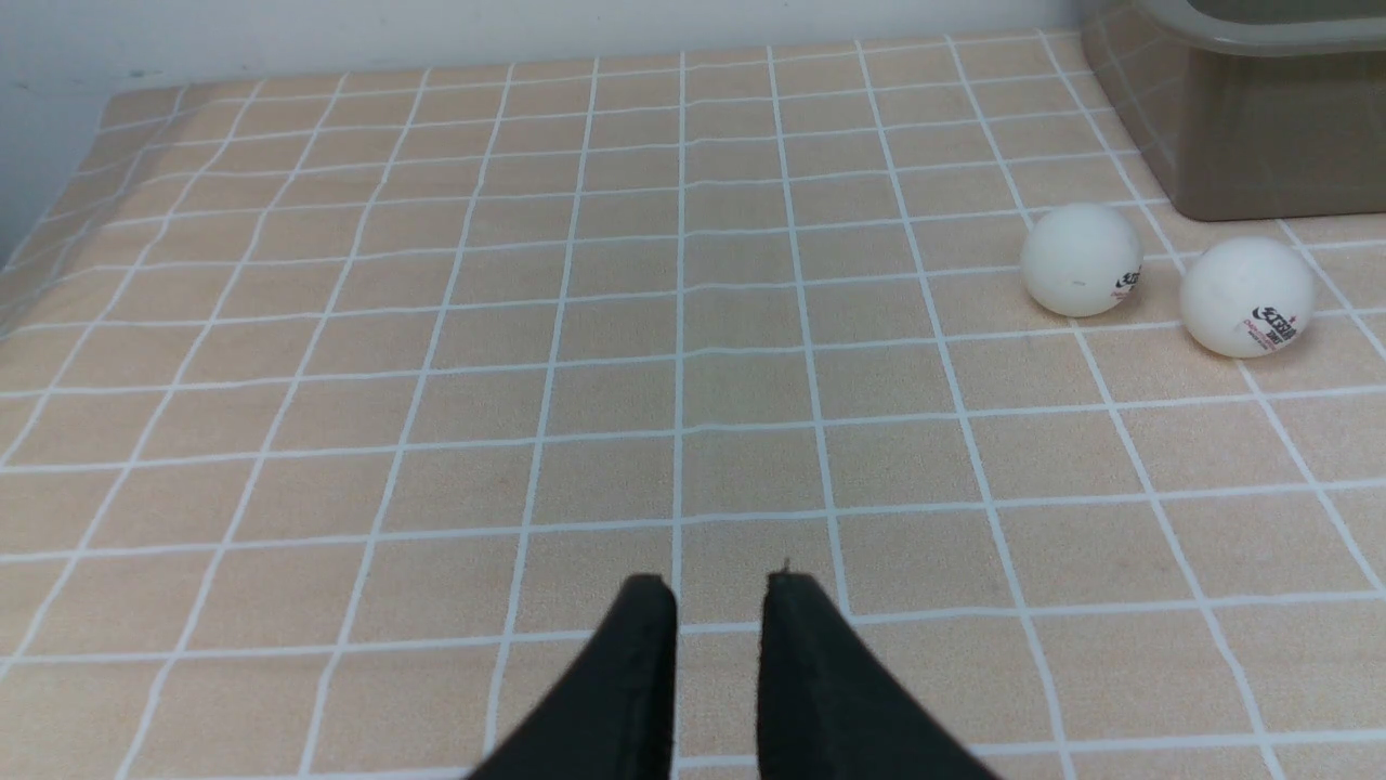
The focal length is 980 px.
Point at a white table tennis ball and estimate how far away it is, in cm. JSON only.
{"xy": [1080, 256], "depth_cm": 33.6}
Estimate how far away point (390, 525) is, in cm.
31.1
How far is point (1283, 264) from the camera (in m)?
0.314
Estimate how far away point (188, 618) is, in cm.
29.0
